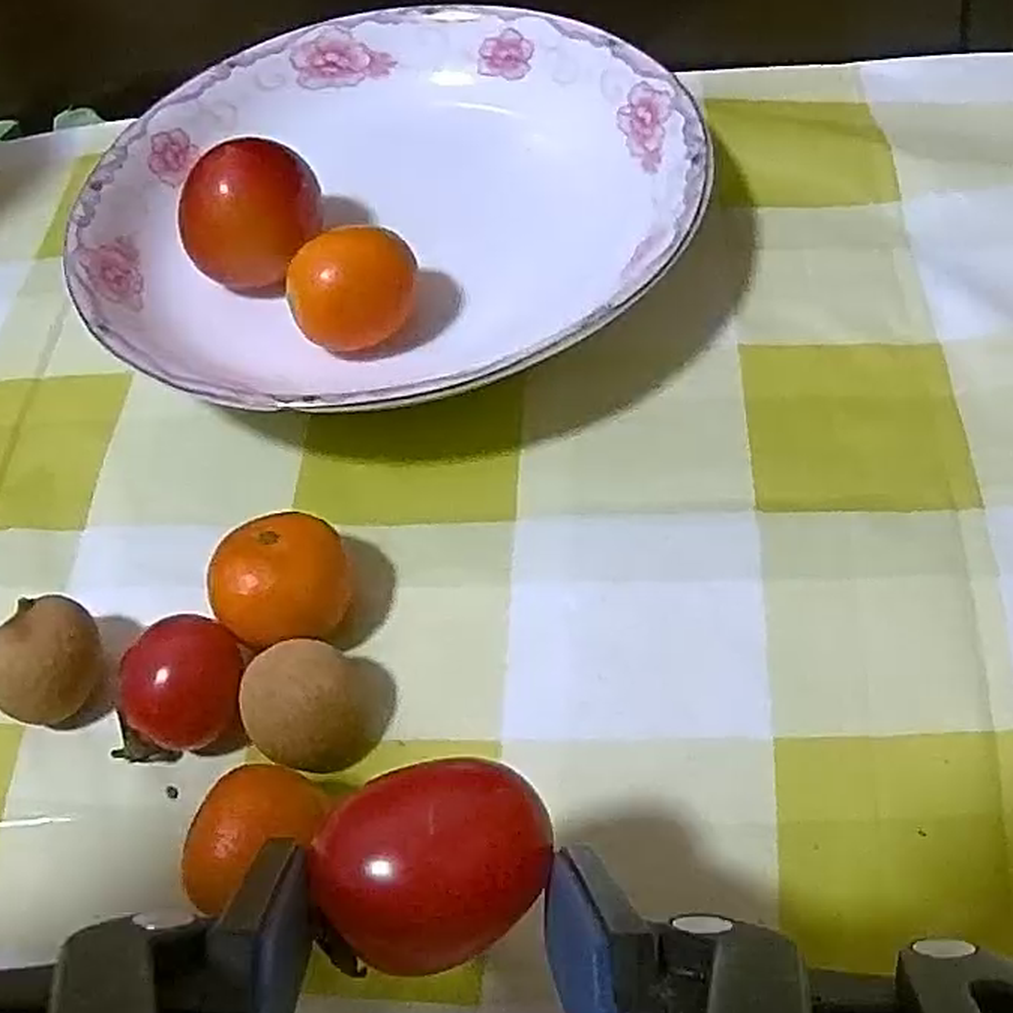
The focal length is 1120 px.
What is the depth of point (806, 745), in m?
0.22
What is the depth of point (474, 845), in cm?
14.0
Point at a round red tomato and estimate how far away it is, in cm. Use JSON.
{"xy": [249, 210], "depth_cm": 29.3}
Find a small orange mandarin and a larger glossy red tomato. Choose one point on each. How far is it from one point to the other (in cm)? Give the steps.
Small orange mandarin: pixel (354, 290), depth ≈ 27.9 cm
Larger glossy red tomato: pixel (429, 868), depth ≈ 13.8 cm
Offset in the image plane ≈ 11.6 cm
Depth offset = 27.9 − 13.8 = 14.1 cm
Distance = √(offset in the image plane² + depth offset²) = √(11.6² + 14.1²) = 18.3 cm
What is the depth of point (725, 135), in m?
0.33
